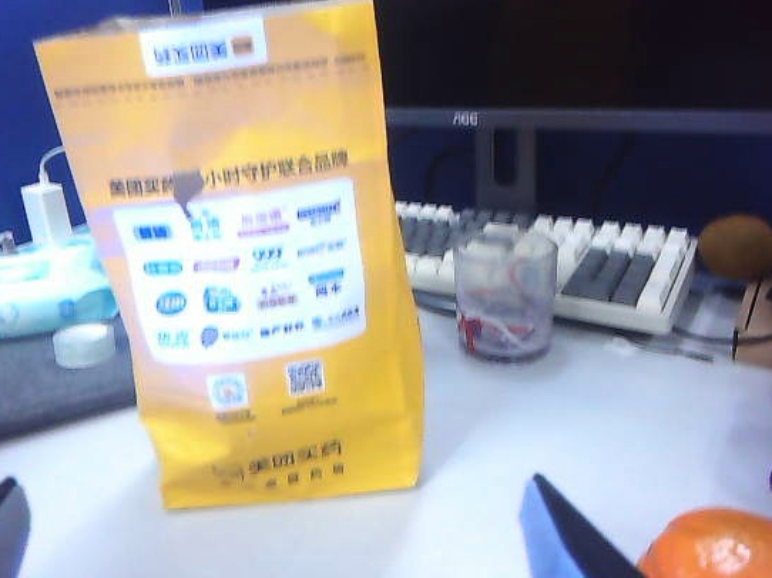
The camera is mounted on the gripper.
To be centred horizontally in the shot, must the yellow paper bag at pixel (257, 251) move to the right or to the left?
right
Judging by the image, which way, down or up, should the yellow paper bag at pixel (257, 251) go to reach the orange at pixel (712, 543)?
down
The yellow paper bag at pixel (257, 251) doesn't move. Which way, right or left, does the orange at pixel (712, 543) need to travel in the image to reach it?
left
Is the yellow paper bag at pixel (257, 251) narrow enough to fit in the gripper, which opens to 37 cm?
yes
